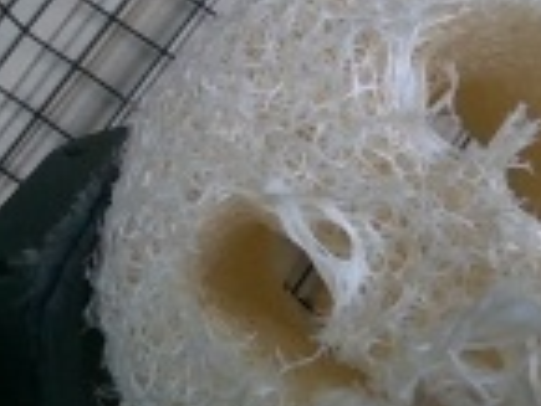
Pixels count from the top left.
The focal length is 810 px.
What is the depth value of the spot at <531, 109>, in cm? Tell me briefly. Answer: The spot at <531, 109> is at a depth of 8 cm.
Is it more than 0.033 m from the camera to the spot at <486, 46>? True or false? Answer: True.
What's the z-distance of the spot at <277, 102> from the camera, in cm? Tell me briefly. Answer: Seen from the camera, the spot at <277, 102> lies at a depth of 7 cm.
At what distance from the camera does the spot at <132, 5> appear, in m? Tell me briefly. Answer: From where the picture was taken, the spot at <132, 5> is about 0.18 m away.
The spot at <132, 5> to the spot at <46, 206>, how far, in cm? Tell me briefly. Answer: The distance of the spot at <132, 5> from the spot at <46, 206> is about 11 cm.
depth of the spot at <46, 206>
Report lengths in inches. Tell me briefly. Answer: The spot at <46, 206> is at a depth of 3 in.
